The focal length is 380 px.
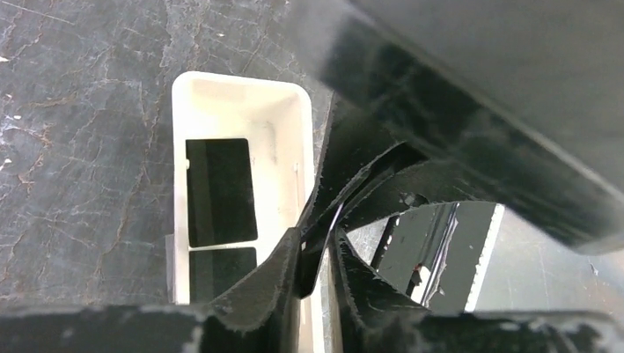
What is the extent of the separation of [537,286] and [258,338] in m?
0.492

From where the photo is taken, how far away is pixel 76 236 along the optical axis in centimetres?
26.7

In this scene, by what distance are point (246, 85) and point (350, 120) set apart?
0.185 metres

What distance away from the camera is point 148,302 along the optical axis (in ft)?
0.909

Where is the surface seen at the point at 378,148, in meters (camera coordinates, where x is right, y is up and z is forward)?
(0.019, 0.008, 0.108)

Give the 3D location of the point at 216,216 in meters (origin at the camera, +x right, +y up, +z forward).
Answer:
(-0.075, -0.032, 0.302)

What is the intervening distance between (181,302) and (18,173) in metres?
0.147

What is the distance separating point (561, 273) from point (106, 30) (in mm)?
549

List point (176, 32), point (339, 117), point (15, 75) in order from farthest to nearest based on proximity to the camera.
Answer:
point (176, 32) → point (15, 75) → point (339, 117)

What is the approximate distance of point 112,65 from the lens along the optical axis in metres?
0.297

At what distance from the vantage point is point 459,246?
0.401m

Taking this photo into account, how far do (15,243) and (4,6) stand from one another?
0.168m

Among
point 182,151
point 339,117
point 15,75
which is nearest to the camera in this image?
point 339,117

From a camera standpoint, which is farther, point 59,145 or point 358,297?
point 59,145

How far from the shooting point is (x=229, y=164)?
0.314 metres

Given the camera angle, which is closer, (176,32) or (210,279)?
(210,279)

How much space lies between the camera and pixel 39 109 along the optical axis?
0.272 m

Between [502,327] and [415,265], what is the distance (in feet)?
1.193

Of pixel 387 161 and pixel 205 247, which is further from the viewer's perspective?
pixel 205 247

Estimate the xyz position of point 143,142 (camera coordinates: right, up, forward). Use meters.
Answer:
(-0.130, 0.026, 0.296)

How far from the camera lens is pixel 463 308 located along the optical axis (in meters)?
0.388

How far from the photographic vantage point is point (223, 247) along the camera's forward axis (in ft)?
0.989

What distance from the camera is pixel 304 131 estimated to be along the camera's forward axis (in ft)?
0.931
